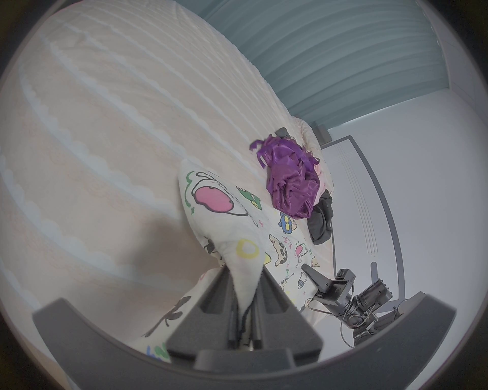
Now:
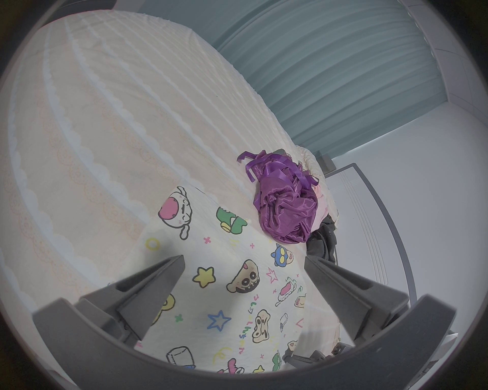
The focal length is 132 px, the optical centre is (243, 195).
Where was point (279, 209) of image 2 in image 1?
[289, 193]
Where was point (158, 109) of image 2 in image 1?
[173, 109]
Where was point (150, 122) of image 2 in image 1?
[171, 126]
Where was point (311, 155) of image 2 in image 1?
[308, 127]
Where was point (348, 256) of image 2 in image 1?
[342, 225]
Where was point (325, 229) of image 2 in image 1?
[323, 203]
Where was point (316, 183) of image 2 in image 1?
[317, 162]
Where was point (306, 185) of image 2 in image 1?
[310, 167]
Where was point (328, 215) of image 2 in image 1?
[326, 190]
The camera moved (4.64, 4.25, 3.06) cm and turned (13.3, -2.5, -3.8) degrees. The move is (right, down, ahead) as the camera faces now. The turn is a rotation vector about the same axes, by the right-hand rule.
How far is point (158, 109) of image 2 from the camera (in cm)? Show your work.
In image 1: (173, 109)
Lens distortion: too large to triangulate
Depth: about 16.9 cm
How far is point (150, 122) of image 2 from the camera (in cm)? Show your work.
In image 1: (171, 126)
Lens distortion: too large to triangulate
Depth: about 15.2 cm
